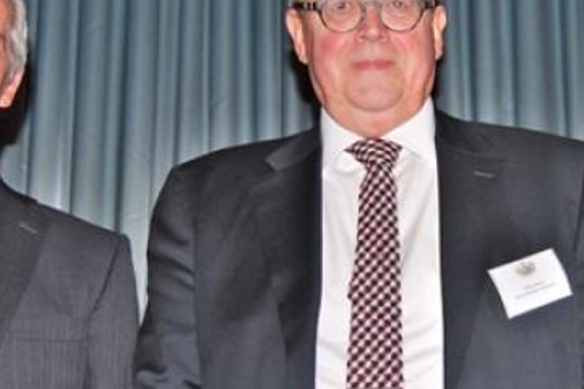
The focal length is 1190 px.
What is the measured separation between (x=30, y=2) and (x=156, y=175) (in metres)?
0.73

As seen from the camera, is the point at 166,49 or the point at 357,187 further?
the point at 166,49

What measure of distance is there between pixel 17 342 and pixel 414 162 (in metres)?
0.94

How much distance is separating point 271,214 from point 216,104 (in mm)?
1426

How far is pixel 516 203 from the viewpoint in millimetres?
2435

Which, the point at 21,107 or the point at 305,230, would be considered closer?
the point at 305,230

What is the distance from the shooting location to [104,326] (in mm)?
2698

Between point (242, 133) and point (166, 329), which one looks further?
point (242, 133)

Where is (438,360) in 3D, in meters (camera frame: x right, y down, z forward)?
(0.28, 0.32, 2.27)

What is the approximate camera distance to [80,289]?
273 centimetres

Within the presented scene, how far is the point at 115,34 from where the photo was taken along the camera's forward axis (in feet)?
13.1

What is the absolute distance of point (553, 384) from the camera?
2.23m

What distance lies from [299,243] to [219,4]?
66.5 inches

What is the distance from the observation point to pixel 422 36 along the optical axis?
2630 millimetres

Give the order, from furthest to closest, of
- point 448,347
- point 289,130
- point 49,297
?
point 289,130 → point 49,297 → point 448,347

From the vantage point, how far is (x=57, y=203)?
12.8 ft

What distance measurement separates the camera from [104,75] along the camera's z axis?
397cm

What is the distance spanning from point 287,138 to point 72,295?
23.6 inches

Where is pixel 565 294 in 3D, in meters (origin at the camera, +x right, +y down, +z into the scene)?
(0.53, 0.19, 2.28)

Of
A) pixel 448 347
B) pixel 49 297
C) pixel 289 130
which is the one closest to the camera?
pixel 448 347

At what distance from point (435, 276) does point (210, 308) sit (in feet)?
1.54

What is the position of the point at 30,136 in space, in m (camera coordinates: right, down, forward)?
(-0.85, -0.18, 3.96)

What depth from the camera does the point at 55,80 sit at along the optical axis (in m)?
3.98
